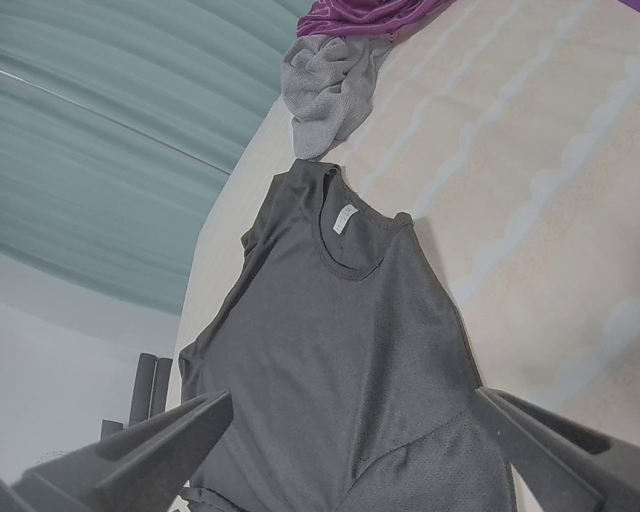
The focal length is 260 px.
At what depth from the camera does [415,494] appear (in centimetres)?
10.6

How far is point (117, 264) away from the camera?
1953 mm

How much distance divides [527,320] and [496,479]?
77 mm

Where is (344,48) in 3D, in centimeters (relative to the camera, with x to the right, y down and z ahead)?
(2.9, -30.1, 32.6)

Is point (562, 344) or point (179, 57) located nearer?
point (562, 344)

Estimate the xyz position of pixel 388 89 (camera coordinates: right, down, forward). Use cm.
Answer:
(8.4, -21.4, 30.0)

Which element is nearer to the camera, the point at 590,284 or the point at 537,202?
the point at 590,284

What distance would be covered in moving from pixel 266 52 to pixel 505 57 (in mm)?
1479

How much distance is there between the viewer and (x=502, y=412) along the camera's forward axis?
0.063 m

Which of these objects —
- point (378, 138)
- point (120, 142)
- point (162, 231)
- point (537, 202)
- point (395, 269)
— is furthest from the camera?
point (162, 231)

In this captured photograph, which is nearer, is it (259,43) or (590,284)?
(590,284)

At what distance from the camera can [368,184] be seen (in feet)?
0.852

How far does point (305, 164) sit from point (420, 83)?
7.25 inches

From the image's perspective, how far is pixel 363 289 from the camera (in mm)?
207

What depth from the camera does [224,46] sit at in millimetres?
1157

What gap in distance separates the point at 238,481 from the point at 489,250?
0.374m

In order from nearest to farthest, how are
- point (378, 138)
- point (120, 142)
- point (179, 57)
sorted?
point (378, 138) < point (179, 57) < point (120, 142)

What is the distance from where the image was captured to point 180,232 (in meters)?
1.910

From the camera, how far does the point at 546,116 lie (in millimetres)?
122

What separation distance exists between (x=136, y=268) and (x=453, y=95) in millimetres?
2496

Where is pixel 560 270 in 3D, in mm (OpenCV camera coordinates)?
(117, 6, 98)

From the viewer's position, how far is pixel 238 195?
85.0 cm

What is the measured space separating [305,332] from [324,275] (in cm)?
5.9
